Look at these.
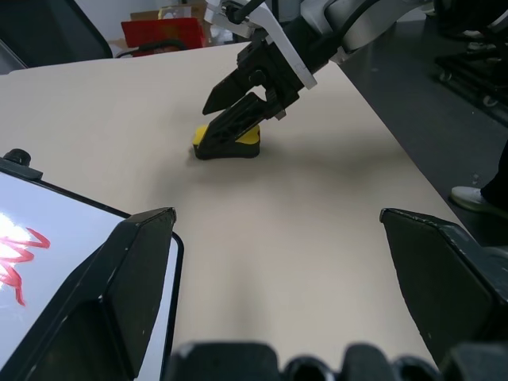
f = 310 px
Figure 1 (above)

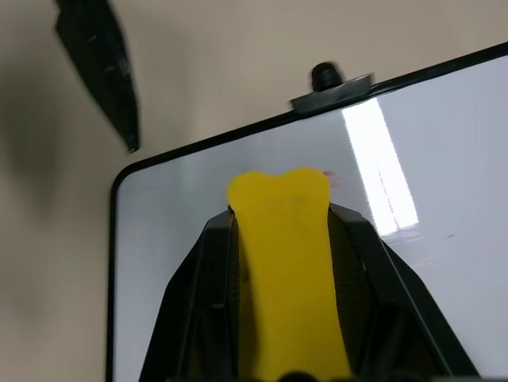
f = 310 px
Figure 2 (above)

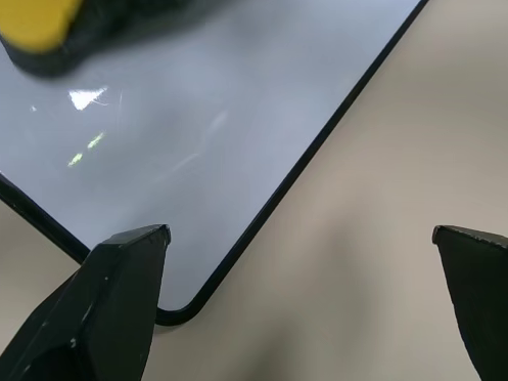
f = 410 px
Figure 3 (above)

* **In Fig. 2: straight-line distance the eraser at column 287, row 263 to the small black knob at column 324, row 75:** 8cm
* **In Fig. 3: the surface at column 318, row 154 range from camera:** 18cm
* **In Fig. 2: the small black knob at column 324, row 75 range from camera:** 13cm
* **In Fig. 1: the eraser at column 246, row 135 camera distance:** 32cm
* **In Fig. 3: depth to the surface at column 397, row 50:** 23cm
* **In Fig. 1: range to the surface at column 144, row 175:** 30cm
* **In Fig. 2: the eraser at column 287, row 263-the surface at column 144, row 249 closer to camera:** the eraser at column 287, row 263
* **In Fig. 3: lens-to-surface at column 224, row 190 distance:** 15cm
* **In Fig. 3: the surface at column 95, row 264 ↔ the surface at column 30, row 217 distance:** 6cm
